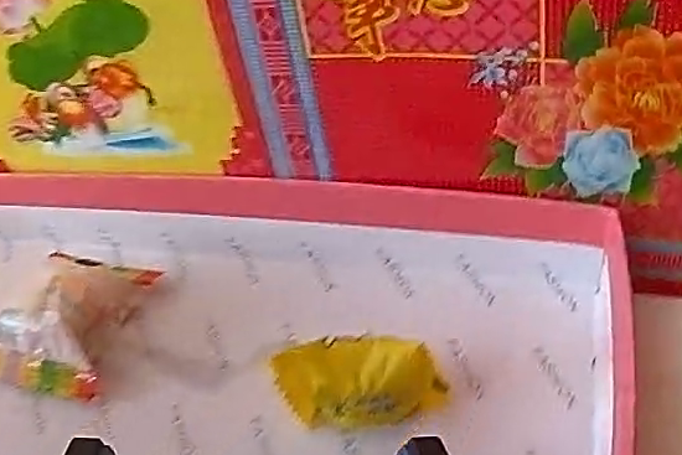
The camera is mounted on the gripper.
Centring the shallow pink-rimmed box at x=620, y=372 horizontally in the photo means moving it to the left.
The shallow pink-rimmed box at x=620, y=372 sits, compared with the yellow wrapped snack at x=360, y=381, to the right in the photo.
